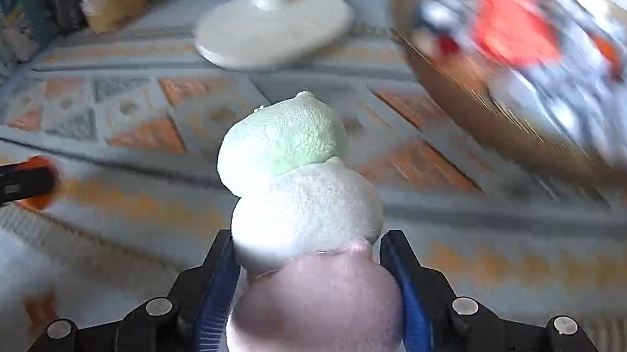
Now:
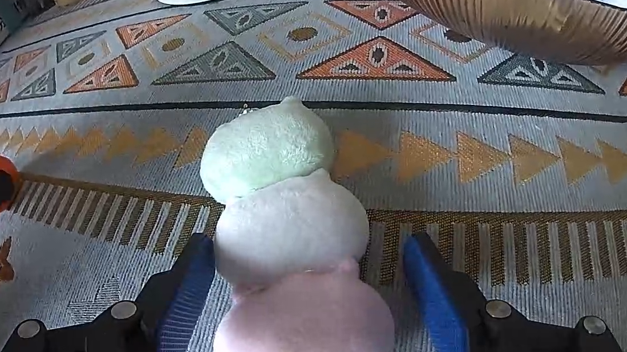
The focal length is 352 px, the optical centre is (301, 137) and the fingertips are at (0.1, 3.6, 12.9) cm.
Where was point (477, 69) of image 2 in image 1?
[501, 181]
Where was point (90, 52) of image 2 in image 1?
[133, 101]
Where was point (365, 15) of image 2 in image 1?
[406, 111]
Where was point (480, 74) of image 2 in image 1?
[503, 186]
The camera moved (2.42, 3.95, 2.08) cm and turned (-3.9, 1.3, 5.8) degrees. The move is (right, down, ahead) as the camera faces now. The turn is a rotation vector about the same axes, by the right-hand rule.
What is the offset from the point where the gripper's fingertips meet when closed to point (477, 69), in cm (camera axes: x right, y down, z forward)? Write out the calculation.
Same point in image 1: (501, 181)
Lens distortion: too large to triangulate
Estimated depth ≈ 17.4 cm
Right of the camera ≈ 9.7 cm
Down from the camera ≈ -3.8 cm
Offset = (right, down, depth) − fingertips = (9.7, -3.8, 17.4) − (0.1, 3.6, 12.9) = (9.6, -7.4, 4.5) cm
If I closed now, would that point be between the fingertips? no
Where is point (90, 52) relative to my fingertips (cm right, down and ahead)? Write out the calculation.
Same point in image 1: (133, 101)
Lens distortion: too large to triangulate
Estimated depth ≈ 27.0 cm
Right of the camera ≈ -19.0 cm
Down from the camera ≈ -7.8 cm
Offset = (right, down, depth) − fingertips = (-19.0, -7.8, 27.0) − (0.1, 3.6, 12.9) = (-19.1, -11.4, 14.1) cm
If I closed now, would that point be between the fingertips? no
